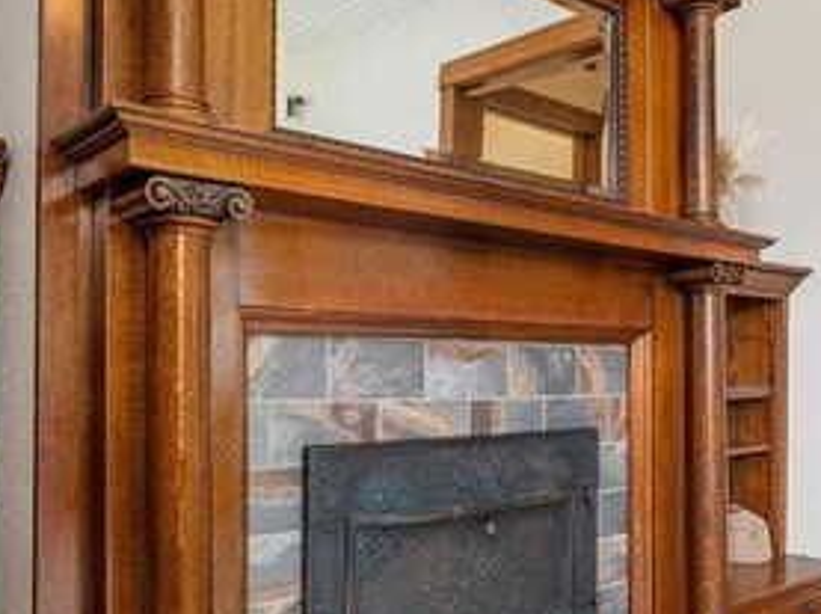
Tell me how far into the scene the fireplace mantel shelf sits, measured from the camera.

1.57 m

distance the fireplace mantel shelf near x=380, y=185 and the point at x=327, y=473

0.47 m

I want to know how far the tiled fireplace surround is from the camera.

1.75 m

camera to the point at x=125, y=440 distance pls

1.46 m

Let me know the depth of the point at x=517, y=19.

2.00 m

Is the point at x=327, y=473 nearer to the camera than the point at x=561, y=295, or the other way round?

The point at x=327, y=473

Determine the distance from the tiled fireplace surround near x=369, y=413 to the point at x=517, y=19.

0.84 m

